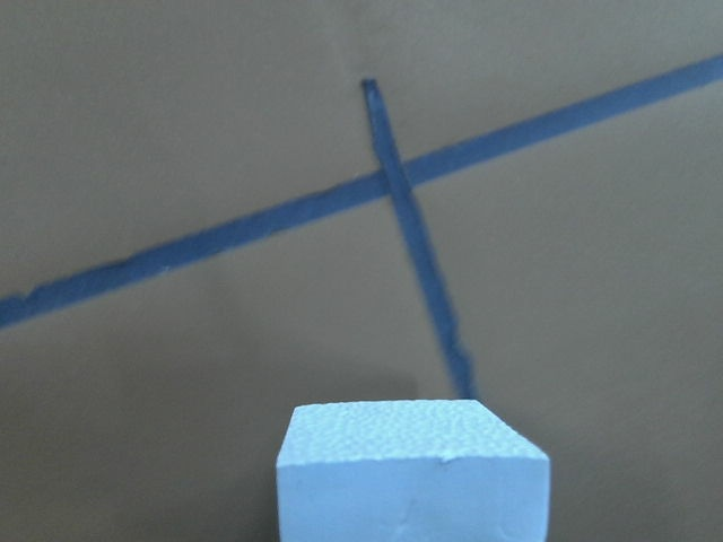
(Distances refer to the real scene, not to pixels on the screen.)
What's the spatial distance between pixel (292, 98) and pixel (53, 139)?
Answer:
About 8.4 centimetres
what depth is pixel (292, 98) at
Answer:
About 19.2 centimetres
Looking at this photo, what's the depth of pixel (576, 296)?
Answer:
About 20.0 centimetres
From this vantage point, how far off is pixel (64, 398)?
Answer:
About 17.8 centimetres
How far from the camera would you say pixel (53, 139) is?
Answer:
About 18.2 centimetres
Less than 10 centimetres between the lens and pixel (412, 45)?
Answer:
No
